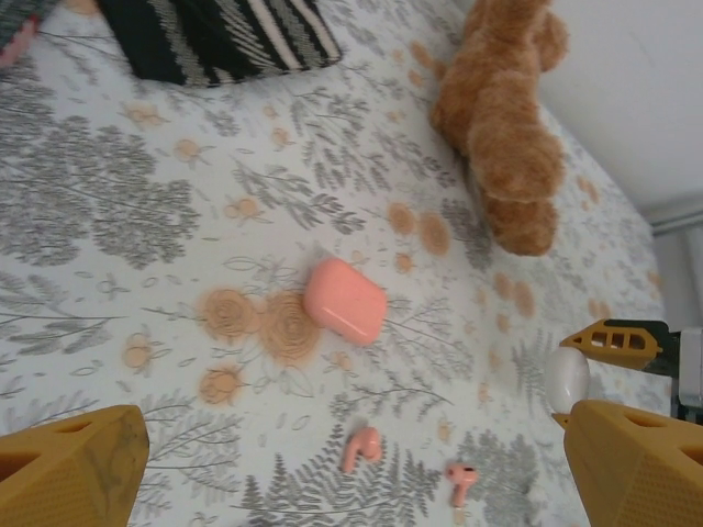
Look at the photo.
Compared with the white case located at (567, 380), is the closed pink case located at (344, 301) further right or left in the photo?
left
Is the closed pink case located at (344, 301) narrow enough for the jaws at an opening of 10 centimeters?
yes
